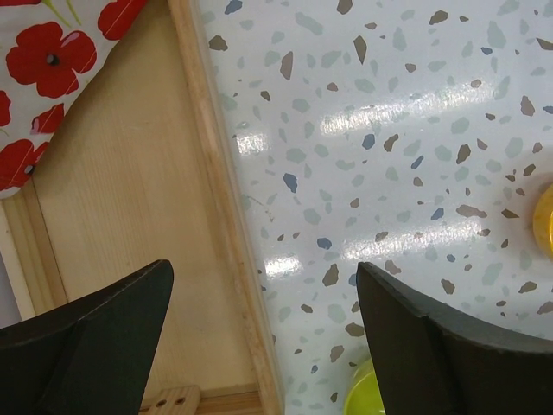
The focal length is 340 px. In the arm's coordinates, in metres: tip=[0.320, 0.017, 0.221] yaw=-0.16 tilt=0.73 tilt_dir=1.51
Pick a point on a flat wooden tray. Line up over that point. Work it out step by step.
Flat wooden tray: at (122, 199)
Where the gripper would land: (289, 210)
Offset right in the picture ≈ -0.179 m
Offset up in the picture ≈ 0.012 m
Picture right, in the arm's axes = (cos(yaw), sin(yaw)) = (cos(-0.16), sin(-0.16)) = (0.987, -0.159)
Picture up, in the arm's axes = (-sin(yaw), cos(yaw)) = (0.159, 0.987)
Move = offset right * picture right + offset up * picture up = -0.179 * (0.987, -0.159) + 0.012 * (0.159, 0.987) = (-0.175, 0.040) m
Target = tip + move = (0.320, 0.017) + (-0.175, 0.040) = (0.145, 0.057) m
Distance to move = sqrt((-0.175)^2 + 0.040^2) = 0.180 m
Lined up already (within 0.02 m)? 0.180 >= 0.02, so no
